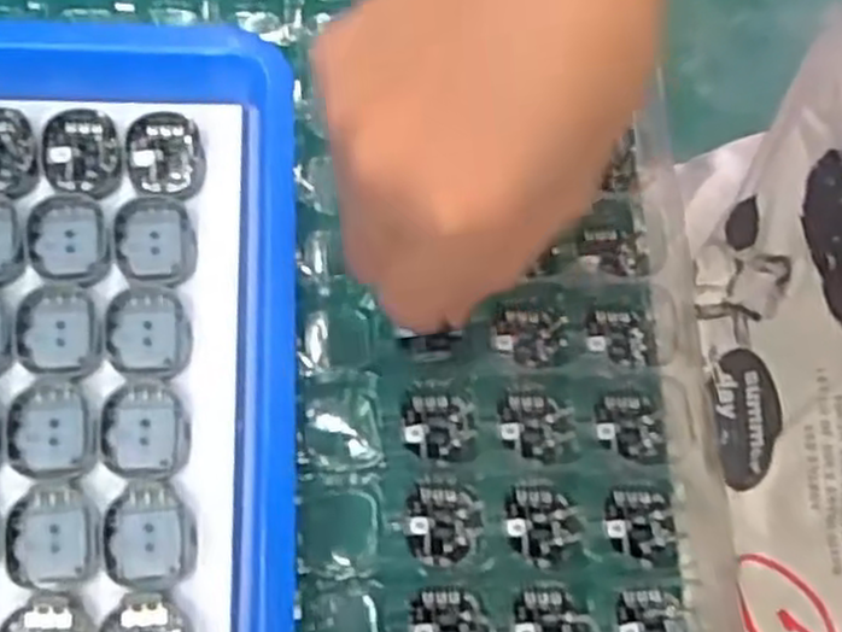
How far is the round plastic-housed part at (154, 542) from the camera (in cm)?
25.0
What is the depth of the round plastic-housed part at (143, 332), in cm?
27.0
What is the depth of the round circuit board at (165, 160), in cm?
29.0
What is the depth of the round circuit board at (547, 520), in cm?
28.8
